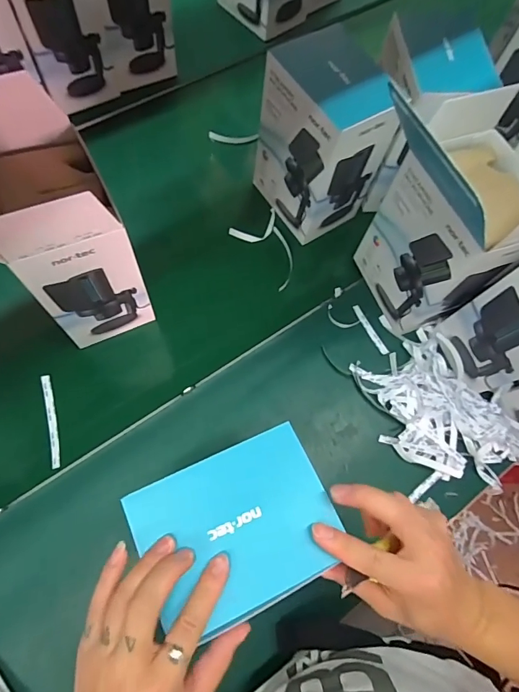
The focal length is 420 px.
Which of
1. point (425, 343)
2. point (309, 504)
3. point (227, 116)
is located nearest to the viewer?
point (309, 504)

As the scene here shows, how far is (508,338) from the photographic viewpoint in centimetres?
51.7

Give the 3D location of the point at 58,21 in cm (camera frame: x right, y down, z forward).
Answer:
(-28.8, -46.5, 60.4)

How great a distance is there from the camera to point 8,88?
0.40m

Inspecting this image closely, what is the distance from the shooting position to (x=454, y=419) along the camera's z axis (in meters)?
0.60

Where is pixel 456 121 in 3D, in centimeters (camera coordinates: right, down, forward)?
(21.4, -24.5, 45.9)

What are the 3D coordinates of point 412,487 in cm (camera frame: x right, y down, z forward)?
(21.2, 19.5, 58.1)

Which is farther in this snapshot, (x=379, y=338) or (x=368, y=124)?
(x=379, y=338)

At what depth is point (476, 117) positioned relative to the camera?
461mm

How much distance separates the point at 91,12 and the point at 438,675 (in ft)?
3.03

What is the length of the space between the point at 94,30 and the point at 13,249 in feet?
1.56

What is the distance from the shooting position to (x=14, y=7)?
22.42 inches

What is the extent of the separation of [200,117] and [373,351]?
2.186 ft

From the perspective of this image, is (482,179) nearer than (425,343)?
Yes

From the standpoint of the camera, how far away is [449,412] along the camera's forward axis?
0.60m

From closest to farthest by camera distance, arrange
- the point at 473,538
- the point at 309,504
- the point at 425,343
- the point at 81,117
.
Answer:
the point at 309,504
the point at 425,343
the point at 81,117
the point at 473,538

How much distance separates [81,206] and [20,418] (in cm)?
44.4

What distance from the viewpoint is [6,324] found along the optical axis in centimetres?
64.5

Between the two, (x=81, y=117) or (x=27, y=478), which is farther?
(x=81, y=117)

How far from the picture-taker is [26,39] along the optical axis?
609 mm

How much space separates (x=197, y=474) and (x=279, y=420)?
0.28m

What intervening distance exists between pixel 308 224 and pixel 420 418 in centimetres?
33.3

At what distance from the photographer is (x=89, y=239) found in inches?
15.77
